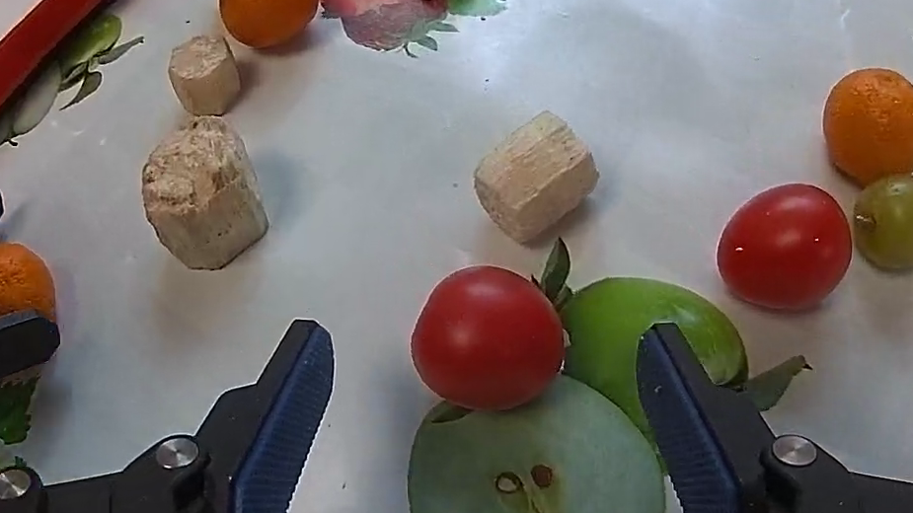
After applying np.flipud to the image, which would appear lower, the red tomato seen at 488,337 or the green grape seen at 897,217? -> the green grape
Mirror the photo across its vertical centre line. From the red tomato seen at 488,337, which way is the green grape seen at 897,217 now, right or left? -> left
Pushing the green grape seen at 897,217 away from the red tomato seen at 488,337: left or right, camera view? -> right
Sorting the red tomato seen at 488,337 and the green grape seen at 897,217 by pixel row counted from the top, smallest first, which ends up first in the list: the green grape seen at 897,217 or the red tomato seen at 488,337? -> the green grape
